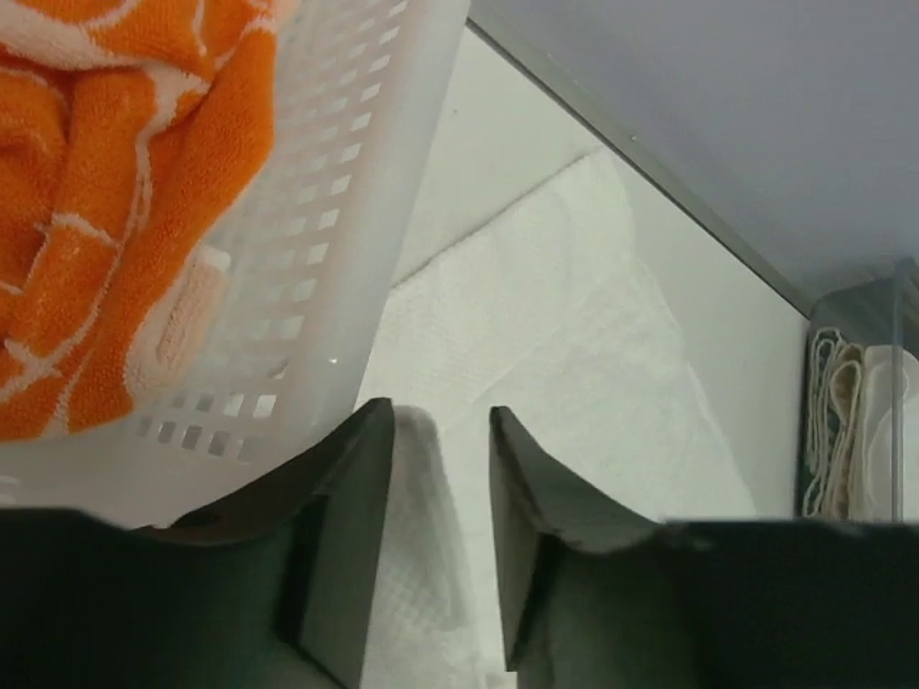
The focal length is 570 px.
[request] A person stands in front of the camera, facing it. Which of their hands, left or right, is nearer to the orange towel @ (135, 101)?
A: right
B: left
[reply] A: right
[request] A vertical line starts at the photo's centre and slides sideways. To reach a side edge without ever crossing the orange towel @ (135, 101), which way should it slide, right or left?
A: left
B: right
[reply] B: right
